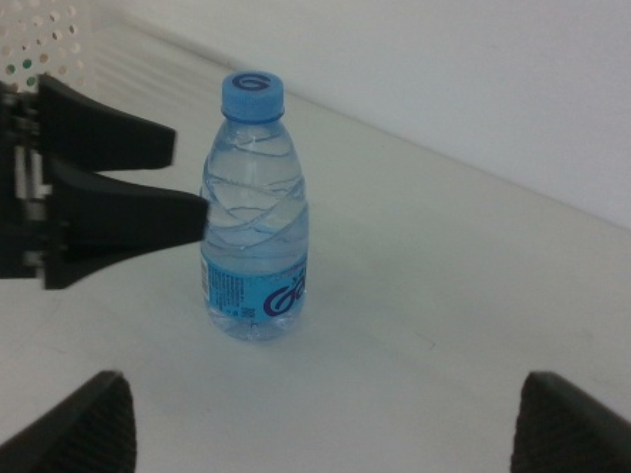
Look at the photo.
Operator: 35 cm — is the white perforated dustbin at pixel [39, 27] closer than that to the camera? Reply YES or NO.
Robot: NO
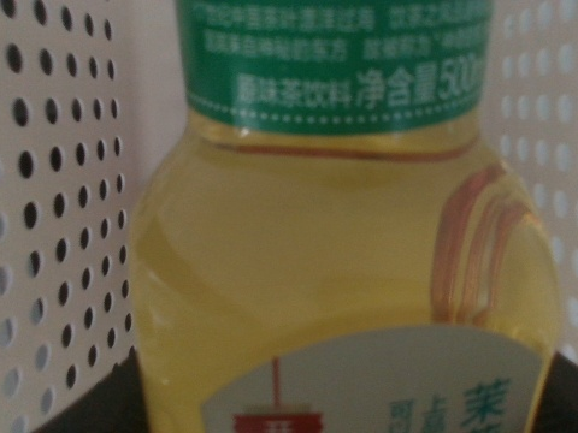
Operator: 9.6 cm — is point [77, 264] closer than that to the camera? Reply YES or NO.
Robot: NO
